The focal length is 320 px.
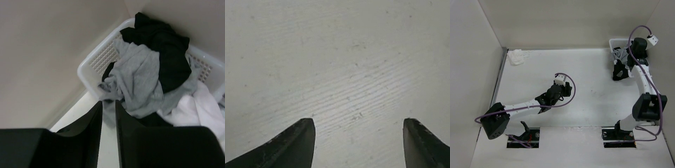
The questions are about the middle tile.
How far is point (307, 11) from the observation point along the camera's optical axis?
33.0 cm

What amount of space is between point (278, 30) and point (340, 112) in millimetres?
100

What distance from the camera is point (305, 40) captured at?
0.317 metres

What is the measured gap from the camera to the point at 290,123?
0.284 meters

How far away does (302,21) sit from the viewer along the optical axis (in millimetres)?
325

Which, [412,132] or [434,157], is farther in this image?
[412,132]

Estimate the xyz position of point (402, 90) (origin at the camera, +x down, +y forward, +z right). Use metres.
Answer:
(0.007, 0.317, 0.065)

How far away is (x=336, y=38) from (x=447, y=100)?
0.426 feet

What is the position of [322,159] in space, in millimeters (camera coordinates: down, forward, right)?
(65, 279, -12)

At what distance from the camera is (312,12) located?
1.085ft

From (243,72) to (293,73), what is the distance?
0.044 metres

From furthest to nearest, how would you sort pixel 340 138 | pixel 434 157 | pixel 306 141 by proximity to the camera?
pixel 340 138 > pixel 306 141 > pixel 434 157

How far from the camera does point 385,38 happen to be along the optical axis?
33.6cm

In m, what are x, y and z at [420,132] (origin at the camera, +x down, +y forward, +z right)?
(0.018, 0.119, 0.032)

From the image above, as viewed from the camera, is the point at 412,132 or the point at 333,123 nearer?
the point at 412,132

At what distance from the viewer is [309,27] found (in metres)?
0.324

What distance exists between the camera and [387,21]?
344 millimetres

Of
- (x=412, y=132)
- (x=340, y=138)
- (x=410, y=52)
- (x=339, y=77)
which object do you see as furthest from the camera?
(x=410, y=52)

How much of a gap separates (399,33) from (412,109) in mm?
86

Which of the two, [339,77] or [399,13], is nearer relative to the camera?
[339,77]

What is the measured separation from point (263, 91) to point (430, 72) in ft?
0.554

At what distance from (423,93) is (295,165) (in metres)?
0.222

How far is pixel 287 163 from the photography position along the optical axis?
113 mm
